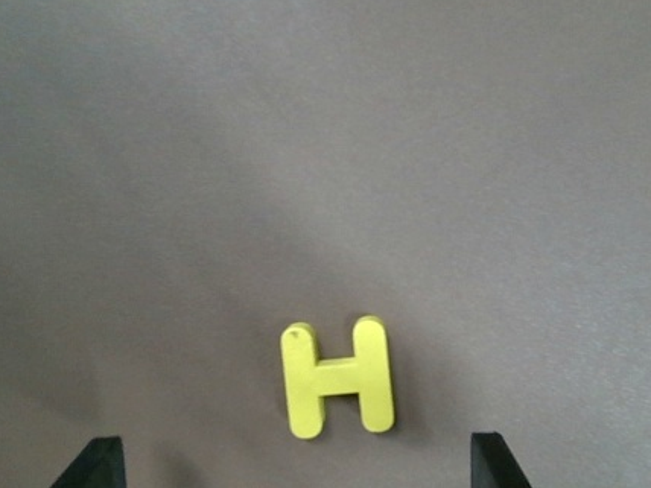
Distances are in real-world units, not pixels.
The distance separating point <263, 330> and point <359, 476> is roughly 5 cm.
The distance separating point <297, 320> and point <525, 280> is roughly 7 cm.
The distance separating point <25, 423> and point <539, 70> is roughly 19 cm.
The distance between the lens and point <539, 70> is 17 cm.
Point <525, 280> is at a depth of 17 cm.
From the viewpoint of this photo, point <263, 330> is 18 cm away.
